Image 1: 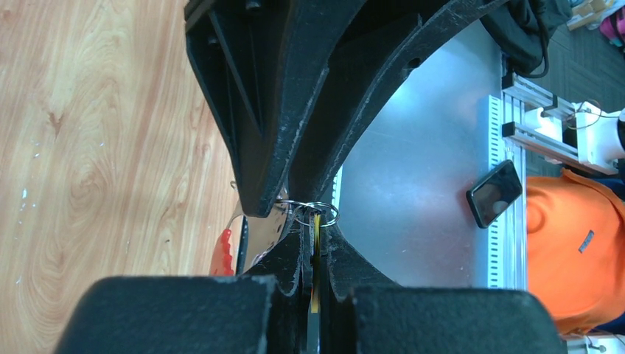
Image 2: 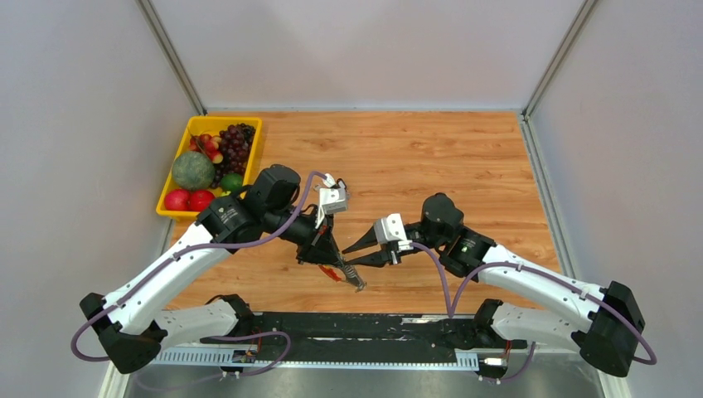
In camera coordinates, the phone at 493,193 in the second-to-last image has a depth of 61 cm.
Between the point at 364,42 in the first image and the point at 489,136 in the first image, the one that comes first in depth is the point at 364,42 in the first image.
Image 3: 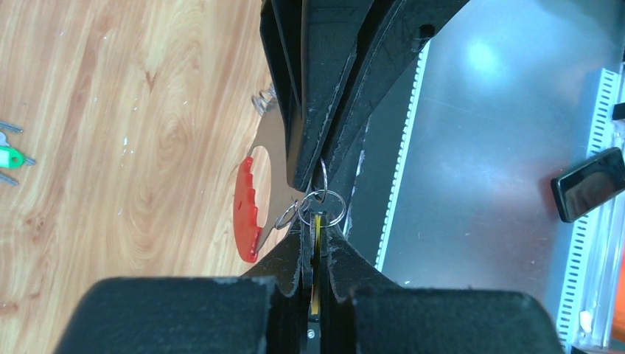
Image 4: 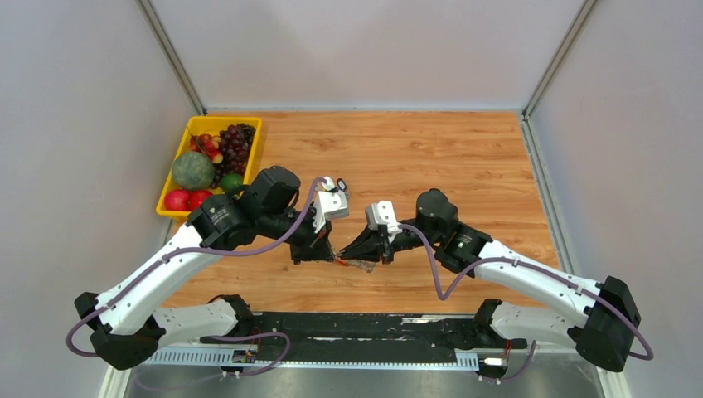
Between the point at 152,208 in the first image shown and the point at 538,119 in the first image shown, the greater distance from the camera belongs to the point at 538,119 in the first image shown.
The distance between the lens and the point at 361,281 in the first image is 8 cm.
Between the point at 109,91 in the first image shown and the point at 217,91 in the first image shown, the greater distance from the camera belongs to the point at 109,91 in the first image shown.
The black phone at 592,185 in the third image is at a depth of 53 cm.
